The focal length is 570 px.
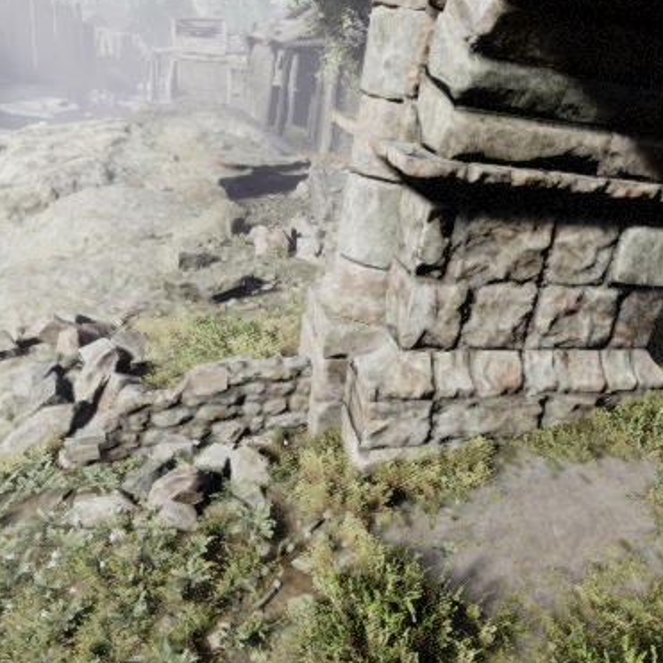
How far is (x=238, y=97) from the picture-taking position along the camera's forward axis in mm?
55482

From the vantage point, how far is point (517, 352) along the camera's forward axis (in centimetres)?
482

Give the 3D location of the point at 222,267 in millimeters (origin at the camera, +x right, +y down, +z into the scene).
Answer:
(-1552, -966, 8629)

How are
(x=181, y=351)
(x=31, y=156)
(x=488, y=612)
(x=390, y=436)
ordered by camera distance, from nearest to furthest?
1. (x=488, y=612)
2. (x=390, y=436)
3. (x=181, y=351)
4. (x=31, y=156)

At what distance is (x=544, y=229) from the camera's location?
432cm

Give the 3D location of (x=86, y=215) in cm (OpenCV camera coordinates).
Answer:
(-498, -244, 1241)

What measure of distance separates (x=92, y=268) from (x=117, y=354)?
3.75 metres

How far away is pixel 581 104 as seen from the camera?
366 centimetres

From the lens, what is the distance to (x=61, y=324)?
7.88 m

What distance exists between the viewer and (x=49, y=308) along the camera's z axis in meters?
8.65

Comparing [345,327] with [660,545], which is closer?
[660,545]

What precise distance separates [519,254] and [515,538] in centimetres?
212

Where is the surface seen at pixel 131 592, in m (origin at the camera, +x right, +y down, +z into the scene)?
(-1.23, 1.64, 3.88)

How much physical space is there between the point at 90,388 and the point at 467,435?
414cm

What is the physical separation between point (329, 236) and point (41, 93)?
67.4 m

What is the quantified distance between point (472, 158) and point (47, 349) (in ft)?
20.1

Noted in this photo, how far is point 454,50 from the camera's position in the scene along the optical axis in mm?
3490

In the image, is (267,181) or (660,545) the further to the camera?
(267,181)

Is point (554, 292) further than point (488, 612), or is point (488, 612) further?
point (554, 292)

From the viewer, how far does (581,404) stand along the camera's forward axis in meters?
5.01

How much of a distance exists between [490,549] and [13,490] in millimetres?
4173

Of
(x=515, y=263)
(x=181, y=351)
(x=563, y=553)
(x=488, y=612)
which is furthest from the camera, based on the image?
(x=181, y=351)

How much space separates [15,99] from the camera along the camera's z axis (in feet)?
189
